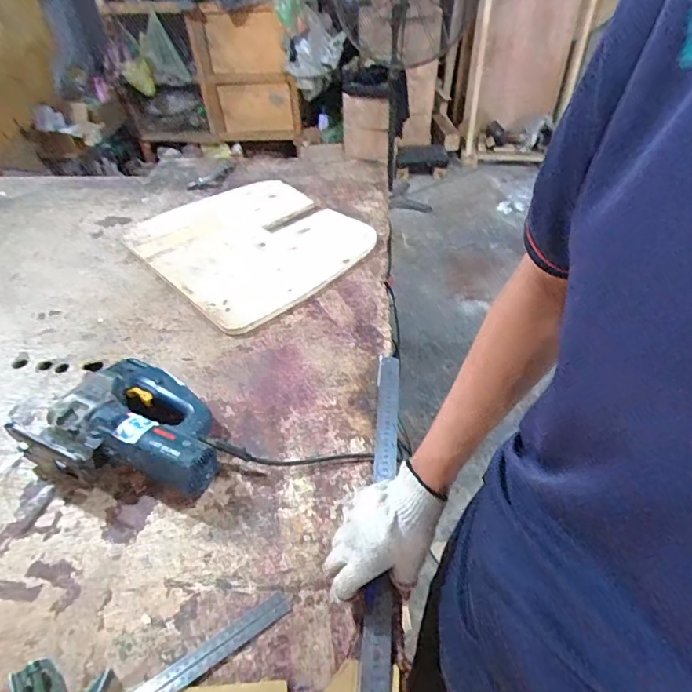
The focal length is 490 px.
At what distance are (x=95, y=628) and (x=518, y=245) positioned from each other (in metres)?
2.015

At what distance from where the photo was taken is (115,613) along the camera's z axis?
1.728 ft

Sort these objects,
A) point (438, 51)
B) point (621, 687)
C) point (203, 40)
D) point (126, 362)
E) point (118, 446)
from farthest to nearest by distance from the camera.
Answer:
point (203, 40) > point (438, 51) > point (126, 362) > point (118, 446) > point (621, 687)

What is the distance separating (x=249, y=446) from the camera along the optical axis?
2.221 ft

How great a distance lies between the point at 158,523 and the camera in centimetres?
59.9

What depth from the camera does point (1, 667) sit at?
491 millimetres

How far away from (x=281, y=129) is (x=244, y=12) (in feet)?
1.876

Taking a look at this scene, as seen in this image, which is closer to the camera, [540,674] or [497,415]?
[540,674]

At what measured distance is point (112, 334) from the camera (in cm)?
85.4

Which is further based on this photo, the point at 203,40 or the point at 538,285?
the point at 203,40

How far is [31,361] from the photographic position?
80.8 cm

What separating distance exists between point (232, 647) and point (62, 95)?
271.2cm

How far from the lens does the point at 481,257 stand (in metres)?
2.081

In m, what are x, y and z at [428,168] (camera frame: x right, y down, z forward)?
(0.424, -0.910, 2.501)

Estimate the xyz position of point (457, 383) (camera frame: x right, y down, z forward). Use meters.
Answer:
(0.113, 0.038, 0.495)

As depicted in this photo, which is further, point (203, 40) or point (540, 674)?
point (203, 40)

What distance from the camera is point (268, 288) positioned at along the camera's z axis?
907 mm

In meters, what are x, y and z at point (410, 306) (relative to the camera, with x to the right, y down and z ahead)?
(0.256, -0.157, 1.929)

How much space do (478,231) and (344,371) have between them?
1.649 metres

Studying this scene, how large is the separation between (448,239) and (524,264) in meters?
1.807

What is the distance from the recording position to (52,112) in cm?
228.9

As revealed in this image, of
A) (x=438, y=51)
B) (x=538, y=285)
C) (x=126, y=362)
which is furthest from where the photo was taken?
(x=438, y=51)

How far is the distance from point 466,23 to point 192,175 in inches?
73.78
